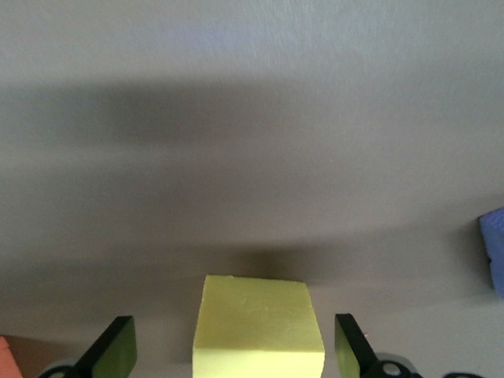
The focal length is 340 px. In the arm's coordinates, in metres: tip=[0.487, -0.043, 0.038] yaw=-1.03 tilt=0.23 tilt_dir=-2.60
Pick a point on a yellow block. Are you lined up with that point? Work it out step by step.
Yellow block: pixel (259, 347)
Going straight down, the gripper lands at: (238, 268)
Gap right in the image ≈ 0.011 m
Gap up in the image ≈ -0.009 m
Image right, in the arm's axes = (cos(yaw), sin(yaw)) = (cos(-1.03), sin(-1.03)) = (0.515, -0.857)
Image up, in the arm's axes = (-sin(yaw), cos(yaw)) = (0.857, 0.515)
Move = gap right · image right + gap up · image up = 0.011 · (0.515, -0.857) + (-0.009) · (0.857, 0.515) = (-0.002, -0.014) m
Target = tip + move = (0.487, -0.043) + (-0.002, -0.014) = (0.485, -0.057) m
Distance to move = √((-0.002)² + (-0.014)²) = 0.014 m
Lined up (within 0.02 m)? 0.014 < 0.02, so yes
